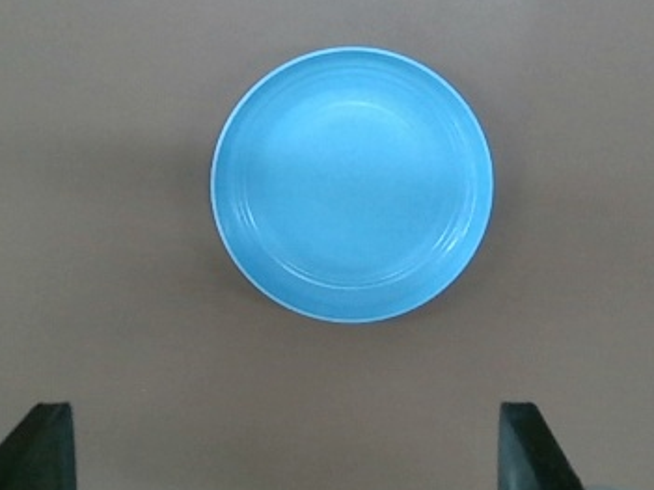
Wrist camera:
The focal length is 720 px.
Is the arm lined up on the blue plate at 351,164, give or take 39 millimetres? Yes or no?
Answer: Yes.
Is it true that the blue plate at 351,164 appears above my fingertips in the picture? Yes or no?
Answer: Yes.
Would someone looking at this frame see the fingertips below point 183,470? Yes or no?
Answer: No.
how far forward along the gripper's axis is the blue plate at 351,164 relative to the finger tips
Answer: 360 millimetres.
